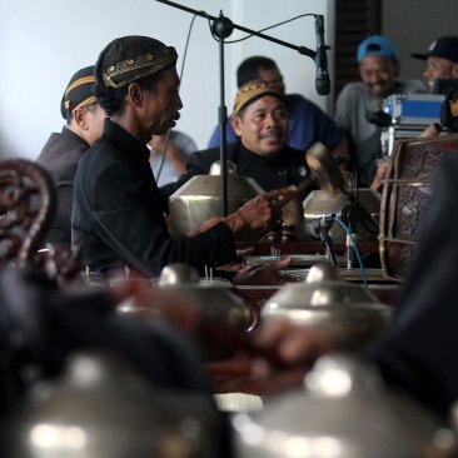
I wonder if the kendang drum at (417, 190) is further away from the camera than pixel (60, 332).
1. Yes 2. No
1. Yes
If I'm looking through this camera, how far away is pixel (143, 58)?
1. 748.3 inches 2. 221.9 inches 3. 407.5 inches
2. 221.9 inches
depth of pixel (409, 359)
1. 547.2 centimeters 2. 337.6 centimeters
2. 337.6 centimeters
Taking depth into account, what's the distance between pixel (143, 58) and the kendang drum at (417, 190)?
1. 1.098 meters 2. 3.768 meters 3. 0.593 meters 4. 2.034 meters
1. 1.098 meters
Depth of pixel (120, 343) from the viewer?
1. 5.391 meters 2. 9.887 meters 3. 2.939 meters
3. 2.939 meters
